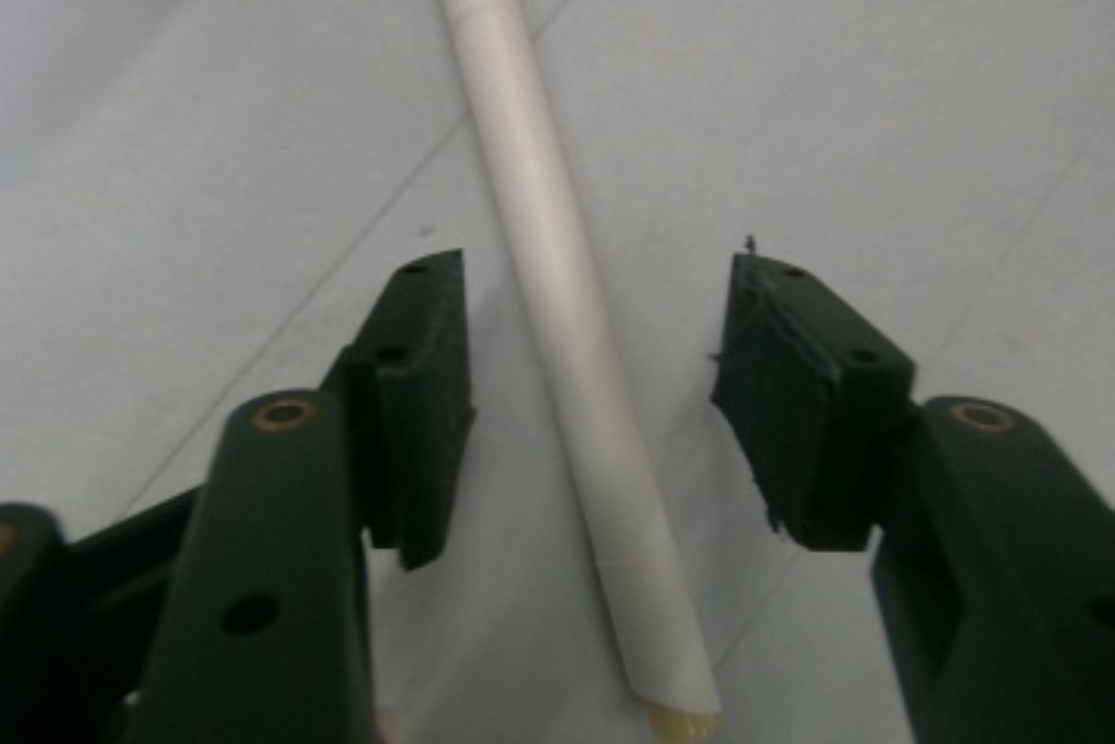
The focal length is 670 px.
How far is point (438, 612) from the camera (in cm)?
11.0
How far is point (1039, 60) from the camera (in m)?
0.125
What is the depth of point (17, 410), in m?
0.111
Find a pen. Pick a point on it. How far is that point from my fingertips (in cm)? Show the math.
Where the fingertips would meet: pixel (581, 343), depth ≈ 10.8 cm
Pen: pixel (577, 373), depth ≈ 11.0 cm
Ahead = object depth - fingertip depth = 11.0 - 10.8 = 0.2 cm
Right of the fingertips ≈ 0.0 cm
Down from the fingertips ≈ 0.5 cm
Total distance = √(ahead² + right² + down²) = √(0.2² + 0.0² + 0.5²) = 0.5 cm
